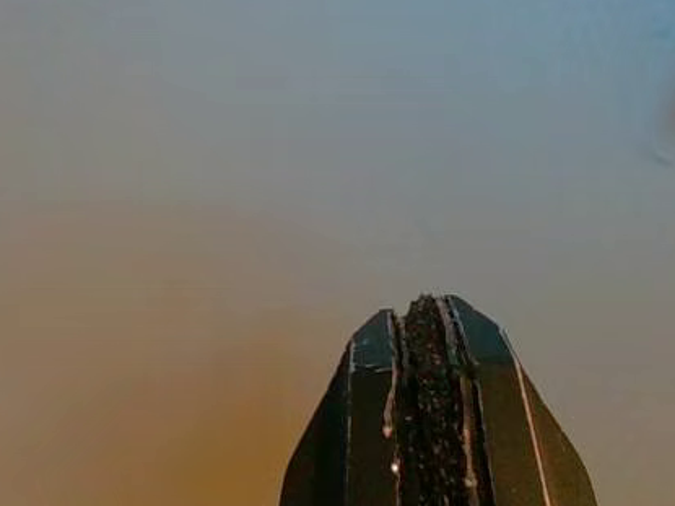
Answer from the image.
Calculate the distance from the spot at (592, 497) to the spot at (467, 451). I need it in cm.
1.4 cm
camera to the spot at (415, 407) distance pls
I need it in cm.
7.7 cm
What's the distance to the spot at (412, 427) from the camera position (cm)?
7.5 cm
